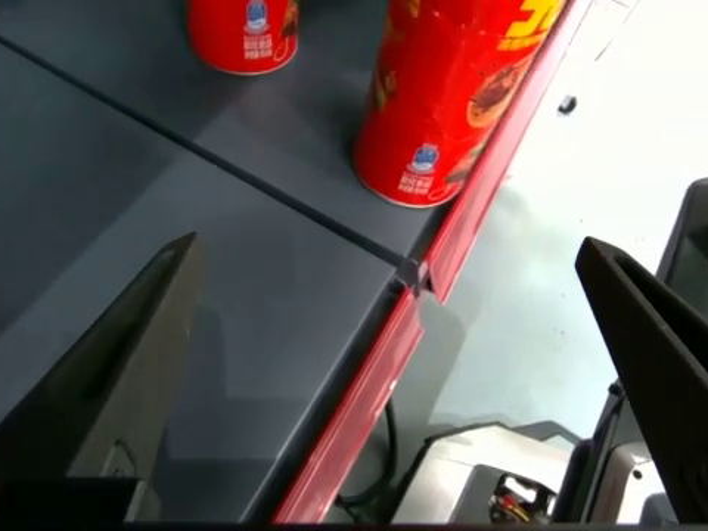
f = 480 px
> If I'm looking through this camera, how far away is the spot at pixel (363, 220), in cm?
26.4 centimeters
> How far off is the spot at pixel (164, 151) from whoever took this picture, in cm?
27.1 centimeters
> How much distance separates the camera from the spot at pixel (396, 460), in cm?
105.4 centimeters
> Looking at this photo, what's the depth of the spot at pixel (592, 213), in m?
1.474 meters
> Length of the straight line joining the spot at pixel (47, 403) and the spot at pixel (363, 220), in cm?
20.0 centimeters
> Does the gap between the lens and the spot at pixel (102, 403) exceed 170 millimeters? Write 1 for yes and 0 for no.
0
